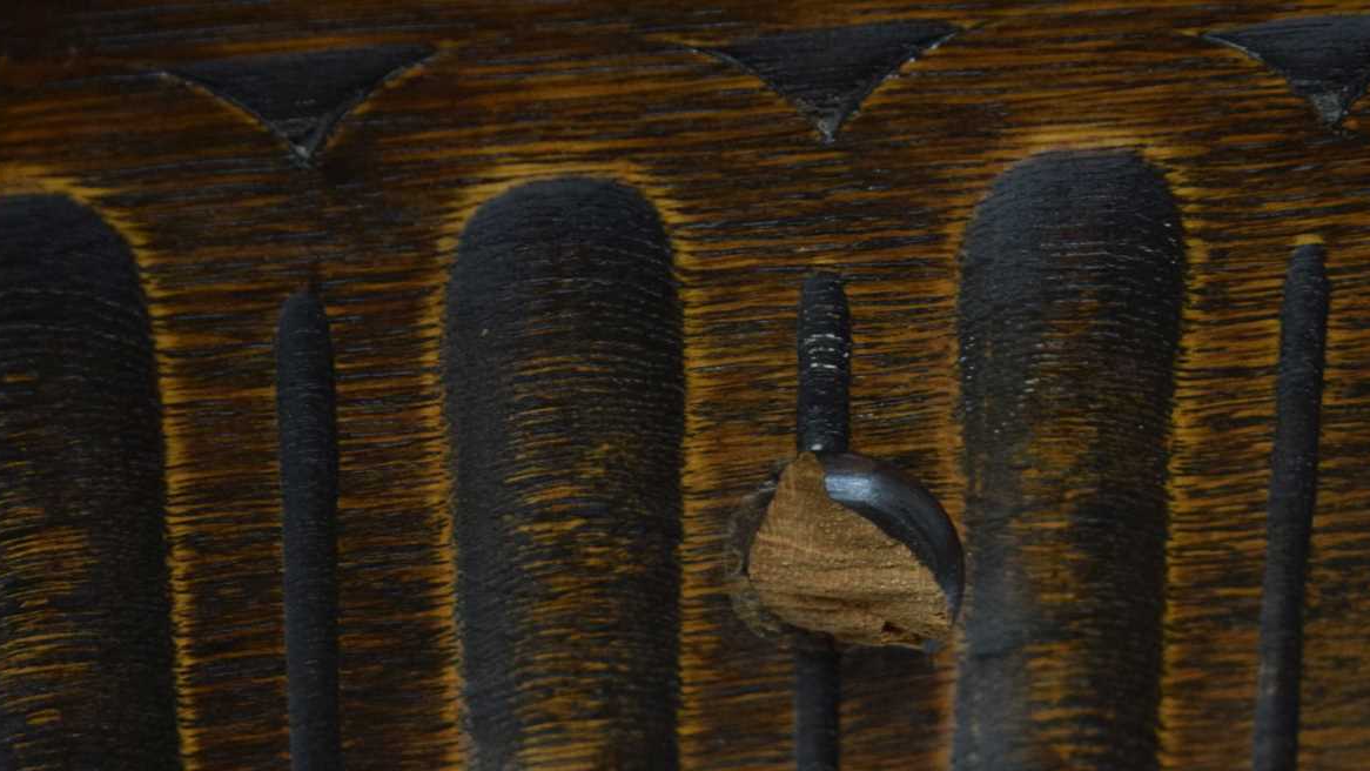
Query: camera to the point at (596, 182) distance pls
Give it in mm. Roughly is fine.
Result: In this image, the depth of the point at (596, 182) is roughly 351mm.
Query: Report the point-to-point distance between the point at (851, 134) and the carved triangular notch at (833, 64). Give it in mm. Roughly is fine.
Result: A straight line from the point at (851, 134) to the carved triangular notch at (833, 64) would be 8mm long.
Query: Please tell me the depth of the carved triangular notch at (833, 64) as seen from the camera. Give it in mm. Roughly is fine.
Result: The depth of the carved triangular notch at (833, 64) is 348mm.
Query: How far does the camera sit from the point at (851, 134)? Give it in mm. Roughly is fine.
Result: The range from the camera to the point at (851, 134) is 352mm.
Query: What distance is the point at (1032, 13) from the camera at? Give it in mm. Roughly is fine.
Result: The point at (1032, 13) sits 349mm from the camera.
